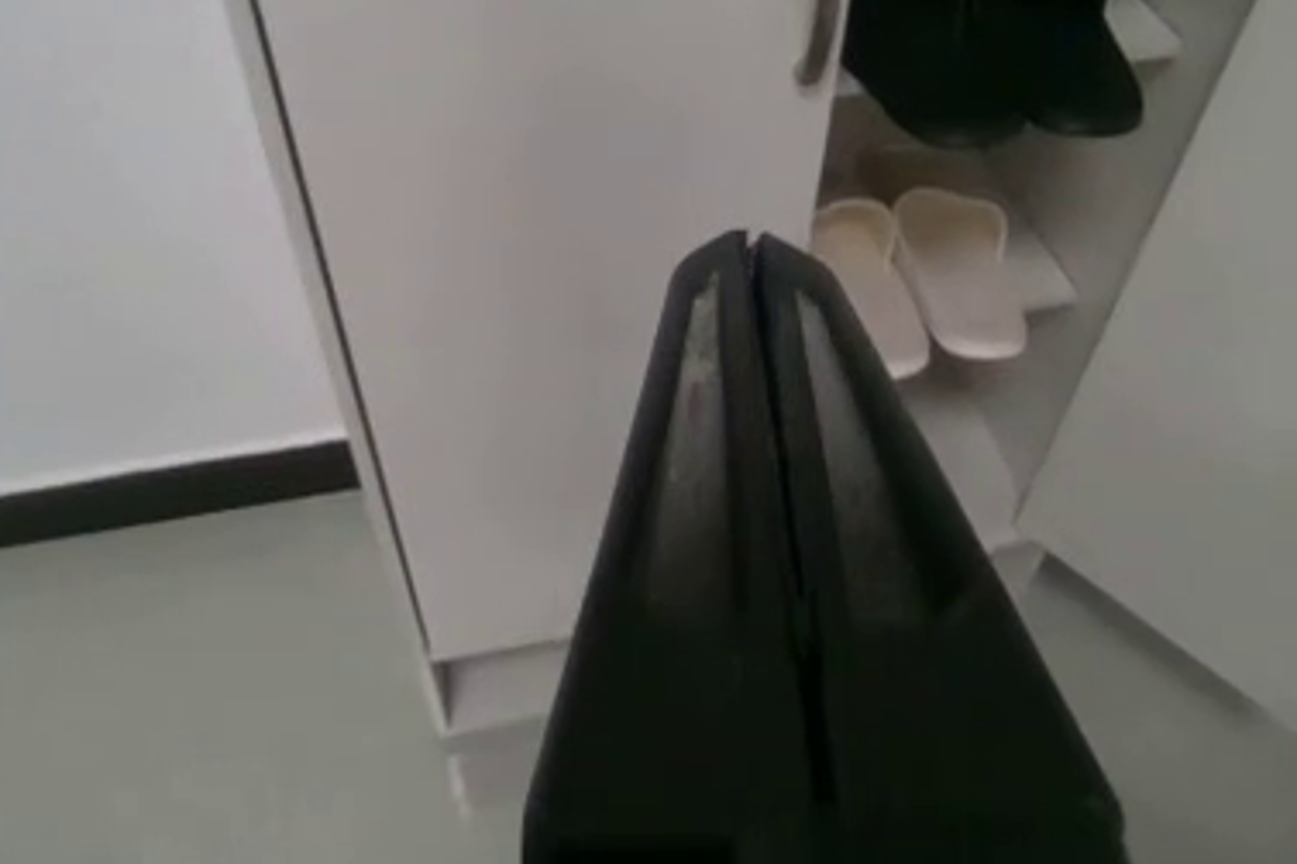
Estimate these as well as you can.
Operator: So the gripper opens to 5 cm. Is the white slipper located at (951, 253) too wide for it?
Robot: yes
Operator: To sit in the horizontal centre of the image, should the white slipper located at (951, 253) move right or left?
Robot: left
